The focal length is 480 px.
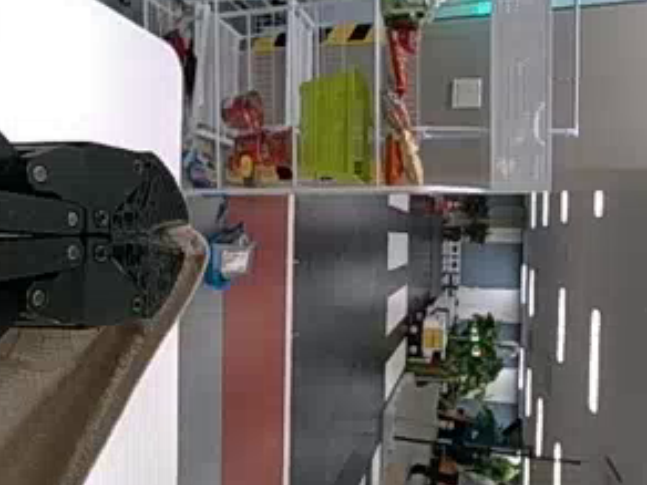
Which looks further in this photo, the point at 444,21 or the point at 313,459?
the point at 313,459

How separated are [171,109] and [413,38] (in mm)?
1117

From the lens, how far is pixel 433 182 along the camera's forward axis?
2365mm

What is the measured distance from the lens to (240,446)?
2.647 meters

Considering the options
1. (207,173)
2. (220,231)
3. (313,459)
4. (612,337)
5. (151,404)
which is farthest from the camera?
(612,337)

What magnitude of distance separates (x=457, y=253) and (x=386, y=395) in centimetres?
696.1

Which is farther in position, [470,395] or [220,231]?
[470,395]

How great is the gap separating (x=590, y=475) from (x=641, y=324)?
2658 mm

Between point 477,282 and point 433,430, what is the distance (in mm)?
4781

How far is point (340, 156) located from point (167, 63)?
89.6 cm

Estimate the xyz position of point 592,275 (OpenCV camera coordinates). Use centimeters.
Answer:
(353.3, 43.7, 611.2)

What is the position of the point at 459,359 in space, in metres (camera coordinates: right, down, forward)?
(2.533, 2.178, 8.812)

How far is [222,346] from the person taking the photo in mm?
2439

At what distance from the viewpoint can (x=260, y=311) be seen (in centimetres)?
285.7

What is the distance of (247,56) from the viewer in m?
2.328

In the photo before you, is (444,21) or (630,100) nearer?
(630,100)

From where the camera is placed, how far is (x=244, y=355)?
2.686 meters

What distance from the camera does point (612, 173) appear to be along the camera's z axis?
6.478 feet

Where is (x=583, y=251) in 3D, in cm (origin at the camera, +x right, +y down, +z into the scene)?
(367.9, 12.6, 658.5)

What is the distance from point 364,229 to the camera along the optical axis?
17.375 ft

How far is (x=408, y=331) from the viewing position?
8.626m

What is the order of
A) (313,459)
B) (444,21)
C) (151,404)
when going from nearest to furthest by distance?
(151,404)
(444,21)
(313,459)

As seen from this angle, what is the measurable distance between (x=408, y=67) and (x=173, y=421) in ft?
4.323
